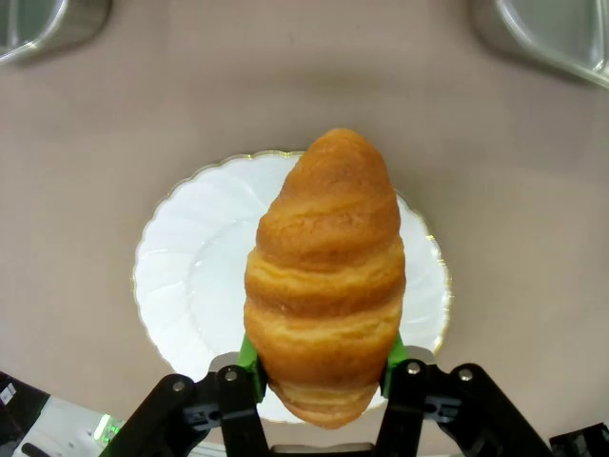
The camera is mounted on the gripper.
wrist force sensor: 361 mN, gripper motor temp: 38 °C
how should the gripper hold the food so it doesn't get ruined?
grip it gently with light pressure, since it's soft and could get squashed.

How far is the surface at column 464, row 60 from me, looking through this camera, in cm? Digits only.
16.7

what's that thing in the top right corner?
part of a shiny metal container

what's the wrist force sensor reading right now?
361 mN

What's the camera's distance to the surface at column 53, row 122, in cm? Digits only.
19.7

Please tell me the depth of the surface at column 270, row 289 as seen from the camera. Use cm. Digits only.
11.3

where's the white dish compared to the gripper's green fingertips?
the white dish is beneath the green fingertips, on the beige surface.

What's the range from the camera to the croissant seen at column 325, row 276, in cm? Digits only.
10.9

